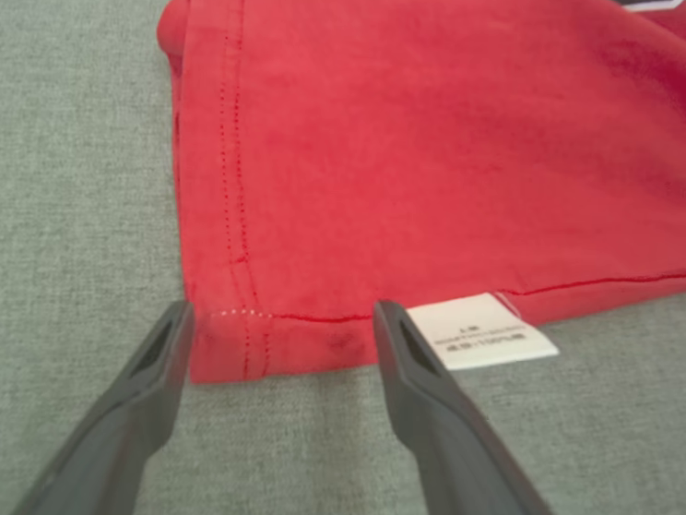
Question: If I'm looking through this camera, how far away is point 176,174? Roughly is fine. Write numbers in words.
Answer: twelve centimetres

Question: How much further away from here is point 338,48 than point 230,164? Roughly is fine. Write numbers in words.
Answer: two centimetres

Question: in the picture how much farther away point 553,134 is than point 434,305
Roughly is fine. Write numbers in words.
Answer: three centimetres

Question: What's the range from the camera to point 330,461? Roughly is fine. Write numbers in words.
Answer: eleven centimetres

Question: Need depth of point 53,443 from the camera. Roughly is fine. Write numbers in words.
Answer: nine centimetres

